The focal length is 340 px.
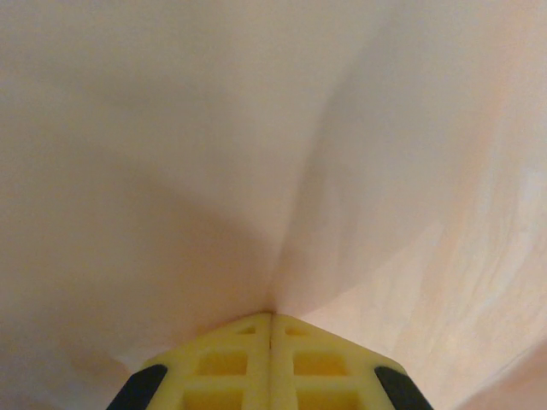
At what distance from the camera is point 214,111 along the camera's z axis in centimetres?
6.2

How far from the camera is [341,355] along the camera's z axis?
0.070 metres

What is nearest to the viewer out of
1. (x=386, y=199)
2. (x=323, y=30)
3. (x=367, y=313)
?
(x=323, y=30)

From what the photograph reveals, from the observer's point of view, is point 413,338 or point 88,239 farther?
point 413,338

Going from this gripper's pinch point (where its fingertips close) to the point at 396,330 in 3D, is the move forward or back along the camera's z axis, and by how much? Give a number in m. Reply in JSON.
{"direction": "forward", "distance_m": 0.034}

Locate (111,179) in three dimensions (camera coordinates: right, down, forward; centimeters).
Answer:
(-2.8, -0.5, 6.0)

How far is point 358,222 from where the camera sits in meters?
0.091

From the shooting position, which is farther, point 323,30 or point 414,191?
point 414,191

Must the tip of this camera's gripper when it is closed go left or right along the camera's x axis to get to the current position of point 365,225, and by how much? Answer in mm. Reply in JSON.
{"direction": "right", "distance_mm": 26}

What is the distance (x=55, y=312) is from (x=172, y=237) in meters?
0.027

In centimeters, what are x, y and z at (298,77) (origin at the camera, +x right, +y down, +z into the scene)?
(0.6, -2.5, 6.5)

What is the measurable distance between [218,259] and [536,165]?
11.3 cm

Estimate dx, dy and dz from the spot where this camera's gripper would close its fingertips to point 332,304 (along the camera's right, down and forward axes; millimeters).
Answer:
(19, -4, 10)

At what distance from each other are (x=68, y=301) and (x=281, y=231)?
4.8cm

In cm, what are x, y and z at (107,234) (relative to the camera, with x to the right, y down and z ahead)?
(-3.1, 0.5, 6.4)

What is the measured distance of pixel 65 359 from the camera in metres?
0.073

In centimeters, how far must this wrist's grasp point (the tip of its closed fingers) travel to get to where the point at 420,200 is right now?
5.7

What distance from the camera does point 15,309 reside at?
0.064 m

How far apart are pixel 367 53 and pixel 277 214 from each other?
39 millimetres

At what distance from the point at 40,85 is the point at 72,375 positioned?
6.3 centimetres

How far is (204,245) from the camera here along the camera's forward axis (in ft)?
0.245

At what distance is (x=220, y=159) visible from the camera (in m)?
0.067

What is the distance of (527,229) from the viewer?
132 mm

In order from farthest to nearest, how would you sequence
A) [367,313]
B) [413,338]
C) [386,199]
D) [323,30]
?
[413,338], [367,313], [386,199], [323,30]

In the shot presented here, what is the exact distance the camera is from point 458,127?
0.290 feet

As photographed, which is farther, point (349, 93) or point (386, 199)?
point (386, 199)

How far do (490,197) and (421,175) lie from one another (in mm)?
38
